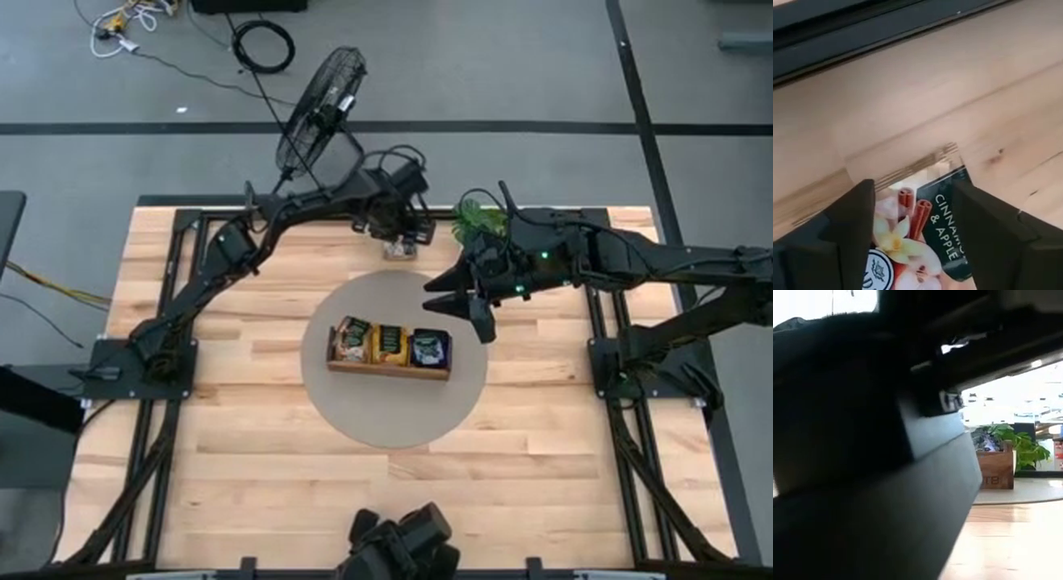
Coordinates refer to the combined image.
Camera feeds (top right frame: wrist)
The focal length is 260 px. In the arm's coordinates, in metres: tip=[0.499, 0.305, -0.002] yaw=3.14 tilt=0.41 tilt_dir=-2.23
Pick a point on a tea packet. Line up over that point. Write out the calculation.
Tea packet: pixel (922, 216)
Spot straight below the gripper: (914, 192)
Gap right in the picture: about 0.003 m
Gap up in the picture: about -0.009 m
Picture right, in the arm's axes = (cos(yaw), sin(yaw)) = (cos(3.14), sin(3.14)) = (-1.000, 0.002)
Picture up, in the arm's axes = (-sin(yaw), cos(yaw)) = (-0.002, -1.000)
Move = gap right * picture right + gap up * picture up = 0.003 * (-1.000, 0.002) + (-0.009) * (-0.002, -1.000) = (-0.003, 0.009) m
Goal = tip + move = (0.499, 0.305) + (-0.003, 0.009) = (0.496, 0.314) m
Distance to move = sqrt((-0.003)^2 + 0.009^2) = 0.009 m
Lined up to begin with (within 0.02 m)? 0.009 < 0.02, so yes
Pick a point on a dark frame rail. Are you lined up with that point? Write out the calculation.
Dark frame rail: pixel (792, 56)
Spot straight below the gripper: (914, 192)
Gap right in the picture: about -0.047 m
Gap up in the picture: about 0.050 m
Picture right, in the arm's axes = (cos(yaw), sin(yaw)) = (cos(3.14), sin(3.14)) = (-1.000, 0.002)
Picture up, in the arm's axes = (-sin(yaw), cos(yaw)) = (-0.002, -1.000)
Move = gap right * picture right + gap up * picture up = -0.047 * (-1.000, 0.002) + 0.050 * (-0.002, -1.000) = (0.047, -0.050) m
Goal = tip + move = (0.499, 0.305) + (0.047, -0.050) = (0.546, 0.255) m
Distance to move = sqrt(0.047^2 + (-0.050)^2) = 0.069 m
Lined up (within 0.02 m)? 0.069 >= 0.02, so no
